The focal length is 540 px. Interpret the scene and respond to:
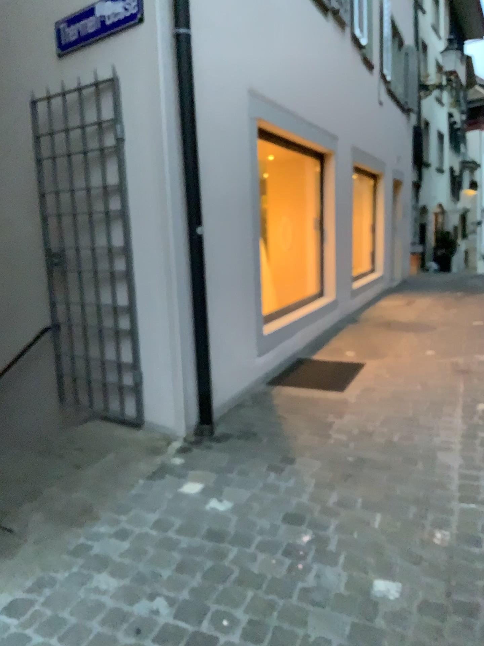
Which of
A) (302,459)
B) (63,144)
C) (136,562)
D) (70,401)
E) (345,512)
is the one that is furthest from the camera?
(70,401)

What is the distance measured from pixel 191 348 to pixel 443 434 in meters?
1.56

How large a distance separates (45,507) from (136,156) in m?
1.94

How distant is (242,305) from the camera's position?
155 inches

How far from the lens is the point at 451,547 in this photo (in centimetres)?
213

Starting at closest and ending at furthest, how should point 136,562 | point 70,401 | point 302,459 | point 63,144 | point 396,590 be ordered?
point 396,590 < point 136,562 < point 302,459 < point 63,144 < point 70,401

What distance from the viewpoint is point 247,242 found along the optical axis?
13.1 ft

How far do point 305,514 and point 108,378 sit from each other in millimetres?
1797

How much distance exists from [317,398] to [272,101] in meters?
2.37

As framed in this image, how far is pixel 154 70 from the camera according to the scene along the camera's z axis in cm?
298

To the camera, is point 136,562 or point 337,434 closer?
point 136,562

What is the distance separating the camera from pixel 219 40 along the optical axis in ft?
11.3

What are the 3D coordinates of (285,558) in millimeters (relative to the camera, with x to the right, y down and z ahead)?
(167, 920, 2072)

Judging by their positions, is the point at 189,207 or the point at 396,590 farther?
the point at 189,207

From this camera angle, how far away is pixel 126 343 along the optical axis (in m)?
3.48

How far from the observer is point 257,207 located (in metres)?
4.16

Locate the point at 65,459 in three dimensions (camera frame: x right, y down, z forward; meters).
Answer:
(-0.98, 0.80, 3.03)

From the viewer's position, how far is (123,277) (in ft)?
11.2

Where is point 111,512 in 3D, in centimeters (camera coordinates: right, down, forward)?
(-58, 88, 243)

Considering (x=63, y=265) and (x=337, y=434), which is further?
(x=63, y=265)

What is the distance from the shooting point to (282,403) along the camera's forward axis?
12.5 ft

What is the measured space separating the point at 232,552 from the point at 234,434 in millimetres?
1216

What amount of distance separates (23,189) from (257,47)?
206 cm
